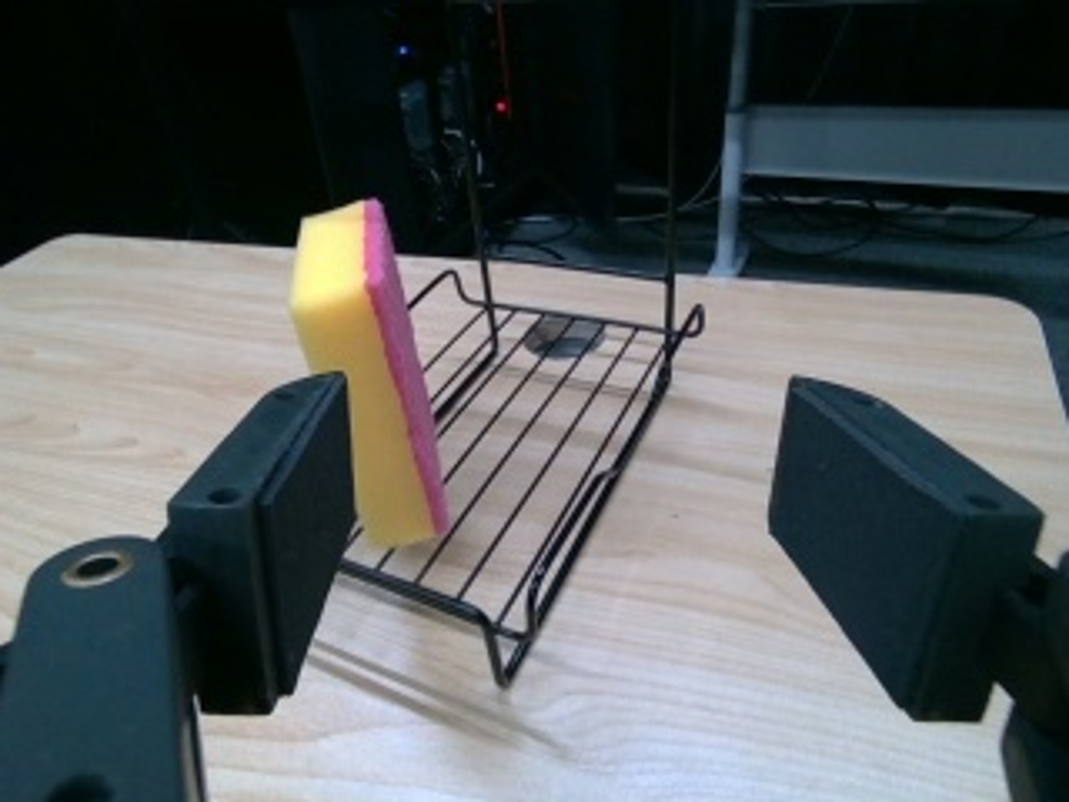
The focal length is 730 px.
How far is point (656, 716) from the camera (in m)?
0.244
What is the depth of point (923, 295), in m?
0.421
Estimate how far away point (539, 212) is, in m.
2.023
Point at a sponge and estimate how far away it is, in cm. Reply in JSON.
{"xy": [349, 299], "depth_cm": 21.2}
